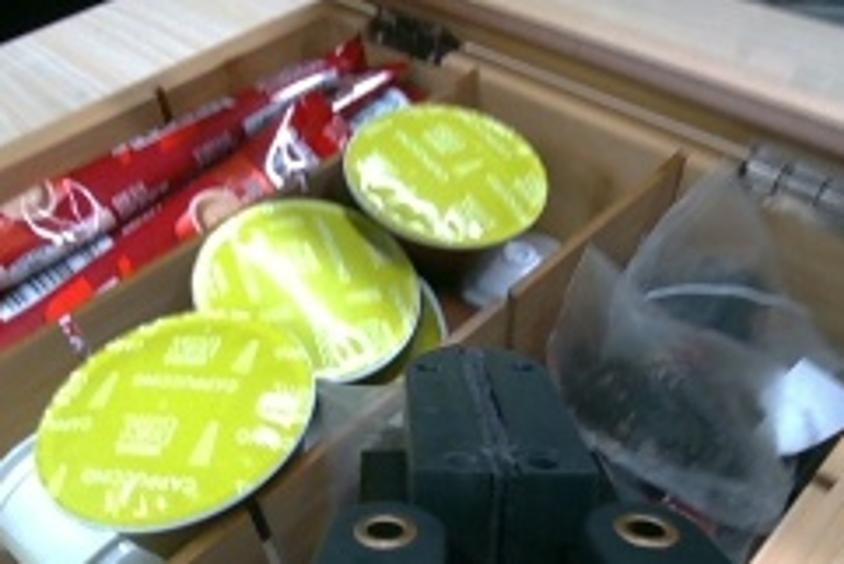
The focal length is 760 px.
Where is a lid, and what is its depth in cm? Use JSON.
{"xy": [176, 418], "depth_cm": 13.8}
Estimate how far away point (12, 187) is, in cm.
21.2
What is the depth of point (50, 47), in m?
0.424
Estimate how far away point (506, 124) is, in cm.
22.9
